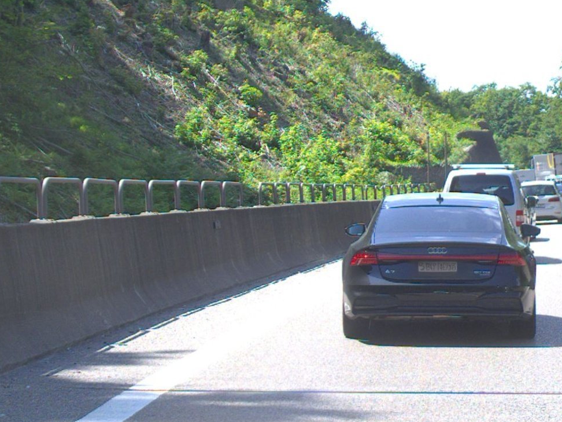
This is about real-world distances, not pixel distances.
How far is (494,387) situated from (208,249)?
12.0 metres

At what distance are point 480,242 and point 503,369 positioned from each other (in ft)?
6.74

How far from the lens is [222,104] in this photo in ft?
263

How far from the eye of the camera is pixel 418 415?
13.0m

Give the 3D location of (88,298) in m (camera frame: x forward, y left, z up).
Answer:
(18.91, 1.83, -0.83)

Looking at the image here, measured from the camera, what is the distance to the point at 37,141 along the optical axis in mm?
63268

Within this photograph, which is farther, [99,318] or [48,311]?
[99,318]

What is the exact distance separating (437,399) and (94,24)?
66397 mm

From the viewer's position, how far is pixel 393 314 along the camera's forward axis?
18035mm

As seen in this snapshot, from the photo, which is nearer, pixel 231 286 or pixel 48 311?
pixel 48 311

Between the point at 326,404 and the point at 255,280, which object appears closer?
the point at 326,404

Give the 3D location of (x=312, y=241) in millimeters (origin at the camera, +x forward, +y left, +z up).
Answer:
(36839, -586, -554)

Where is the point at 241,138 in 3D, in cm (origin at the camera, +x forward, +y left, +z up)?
(7638, 152, 279)

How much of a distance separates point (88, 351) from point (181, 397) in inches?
148

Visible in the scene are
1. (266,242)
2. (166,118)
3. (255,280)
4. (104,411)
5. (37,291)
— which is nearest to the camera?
(104,411)

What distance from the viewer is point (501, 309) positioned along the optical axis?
17.9 m

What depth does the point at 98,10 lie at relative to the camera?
78981 millimetres

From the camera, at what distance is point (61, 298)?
1782 centimetres

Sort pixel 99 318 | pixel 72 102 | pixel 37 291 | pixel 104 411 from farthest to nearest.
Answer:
1. pixel 72 102
2. pixel 99 318
3. pixel 37 291
4. pixel 104 411

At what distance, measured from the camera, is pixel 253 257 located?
2982cm

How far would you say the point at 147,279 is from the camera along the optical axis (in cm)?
2198

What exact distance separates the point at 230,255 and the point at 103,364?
1143 centimetres

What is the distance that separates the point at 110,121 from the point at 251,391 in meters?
53.3
